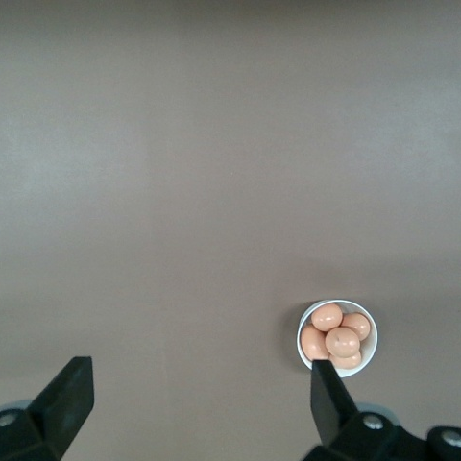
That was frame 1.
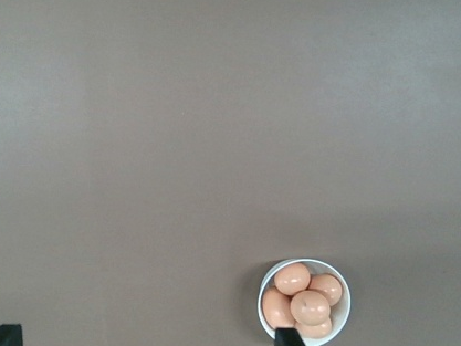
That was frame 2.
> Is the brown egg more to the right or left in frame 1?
Right
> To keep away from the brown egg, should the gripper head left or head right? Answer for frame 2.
Left
